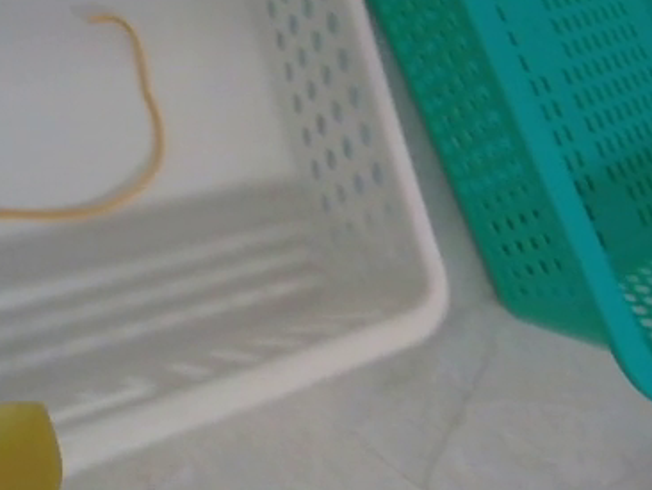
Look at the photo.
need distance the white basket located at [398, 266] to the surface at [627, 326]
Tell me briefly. approx 0.082 metres
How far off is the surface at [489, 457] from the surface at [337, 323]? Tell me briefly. Roughly 0.118 metres.
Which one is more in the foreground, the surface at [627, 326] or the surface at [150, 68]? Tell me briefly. the surface at [627, 326]
